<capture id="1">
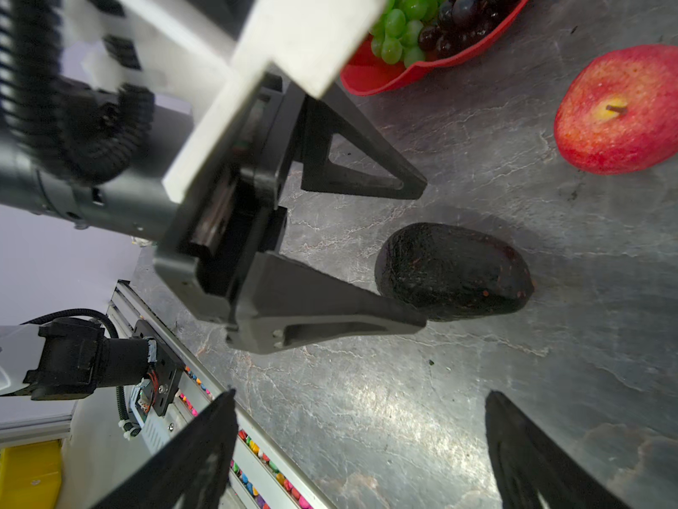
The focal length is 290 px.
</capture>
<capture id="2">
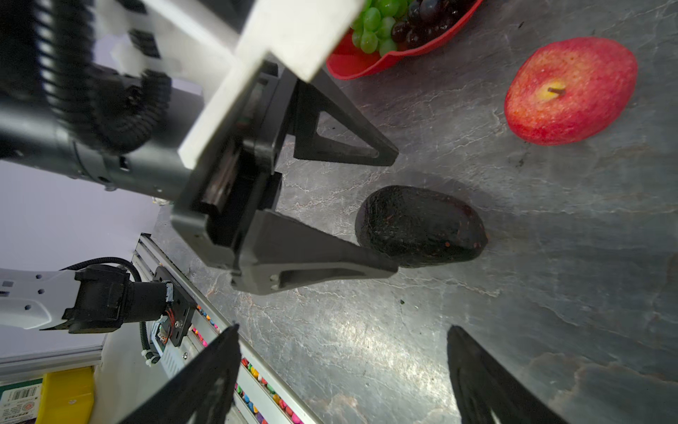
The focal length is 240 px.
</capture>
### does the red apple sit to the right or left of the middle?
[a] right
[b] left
a

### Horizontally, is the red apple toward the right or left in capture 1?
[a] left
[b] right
b

